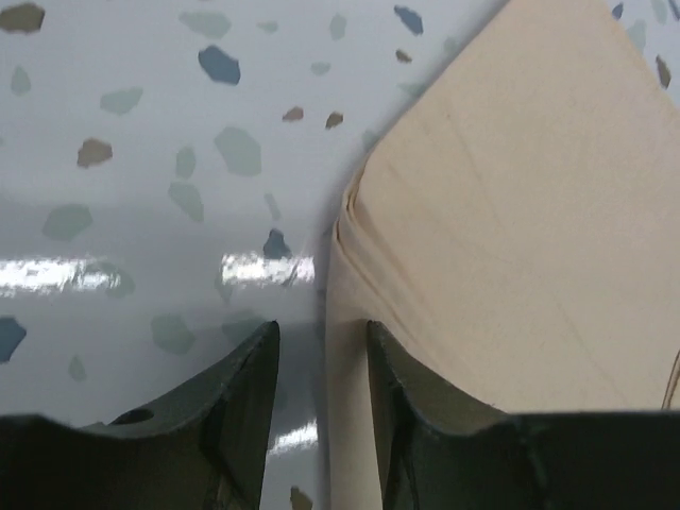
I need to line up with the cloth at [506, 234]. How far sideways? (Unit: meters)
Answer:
For the cloth at [506, 234]: 0.083 meters right.
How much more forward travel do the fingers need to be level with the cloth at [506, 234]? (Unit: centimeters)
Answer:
About 5.6 centimeters.
